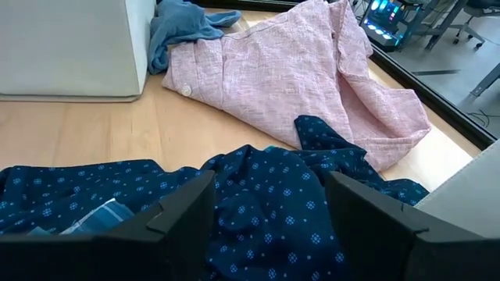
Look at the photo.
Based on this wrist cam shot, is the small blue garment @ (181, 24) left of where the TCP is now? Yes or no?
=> Yes.
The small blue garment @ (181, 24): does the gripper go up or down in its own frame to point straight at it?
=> Shift up.
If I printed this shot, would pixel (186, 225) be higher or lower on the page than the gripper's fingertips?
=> Pixel (186, 225) is lower in the shot.
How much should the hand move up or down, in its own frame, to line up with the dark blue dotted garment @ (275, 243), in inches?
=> Move the gripper 1.9 in down.
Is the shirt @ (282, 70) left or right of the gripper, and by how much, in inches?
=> 1.4 in right.
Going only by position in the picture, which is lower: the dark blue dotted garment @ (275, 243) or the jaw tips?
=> The dark blue dotted garment @ (275, 243) is lower in the picture.
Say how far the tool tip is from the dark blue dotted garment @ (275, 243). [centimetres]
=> It's 5.2 cm.
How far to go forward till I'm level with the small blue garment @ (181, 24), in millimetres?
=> Approx. 320 mm.
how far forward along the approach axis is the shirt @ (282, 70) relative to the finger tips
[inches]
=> Still 9.5 in.
